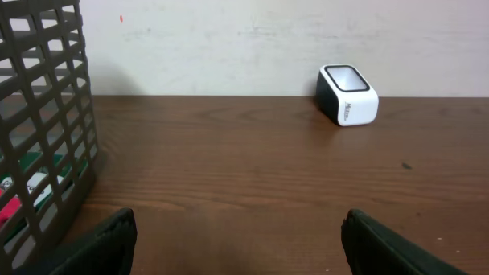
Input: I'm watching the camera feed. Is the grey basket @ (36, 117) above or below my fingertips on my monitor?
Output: above
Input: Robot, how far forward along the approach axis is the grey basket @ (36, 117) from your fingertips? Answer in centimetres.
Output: 12.5
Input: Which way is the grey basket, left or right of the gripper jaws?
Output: left
